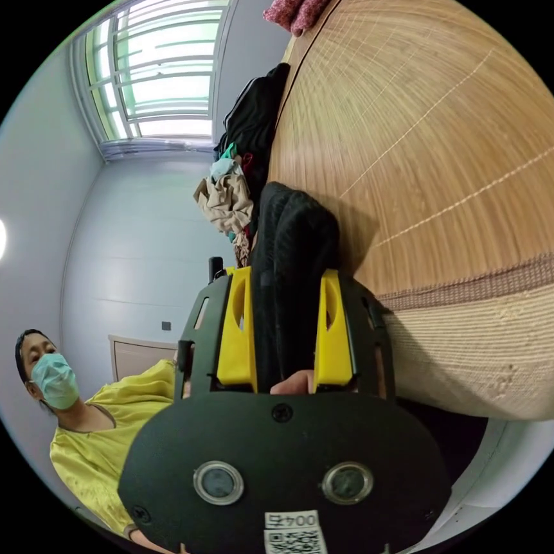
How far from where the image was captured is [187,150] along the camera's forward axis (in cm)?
230.4

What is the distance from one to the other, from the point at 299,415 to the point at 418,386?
91mm

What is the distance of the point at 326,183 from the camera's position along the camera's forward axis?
0.212 metres

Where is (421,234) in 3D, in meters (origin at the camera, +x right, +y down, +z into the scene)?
(0.087, -0.026, 0.085)

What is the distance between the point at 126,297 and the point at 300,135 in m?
2.533

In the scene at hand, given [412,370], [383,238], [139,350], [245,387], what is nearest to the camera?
[245,387]

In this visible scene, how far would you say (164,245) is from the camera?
82.22 inches

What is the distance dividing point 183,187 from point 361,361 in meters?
2.989

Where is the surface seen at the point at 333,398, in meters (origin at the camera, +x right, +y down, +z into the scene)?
(0.017, 0.038, 0.047)

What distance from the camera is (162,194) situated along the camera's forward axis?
2.188 meters

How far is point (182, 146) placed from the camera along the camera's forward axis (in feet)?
7.285

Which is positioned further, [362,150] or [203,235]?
[203,235]

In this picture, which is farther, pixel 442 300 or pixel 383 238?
pixel 383 238

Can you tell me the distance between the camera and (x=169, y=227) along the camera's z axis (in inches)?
84.50

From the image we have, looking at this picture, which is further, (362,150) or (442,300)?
(362,150)

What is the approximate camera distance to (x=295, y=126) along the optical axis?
37.0cm

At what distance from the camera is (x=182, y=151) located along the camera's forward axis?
231.5 centimetres

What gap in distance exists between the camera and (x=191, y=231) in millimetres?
2222

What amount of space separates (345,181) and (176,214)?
2625 mm

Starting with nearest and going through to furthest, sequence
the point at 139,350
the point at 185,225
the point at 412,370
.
the point at 412,370
the point at 139,350
the point at 185,225

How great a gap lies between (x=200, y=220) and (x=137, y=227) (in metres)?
0.929

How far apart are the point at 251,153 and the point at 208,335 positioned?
2.881 ft

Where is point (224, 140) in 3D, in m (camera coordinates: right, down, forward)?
(-0.316, -0.790, 0.844)
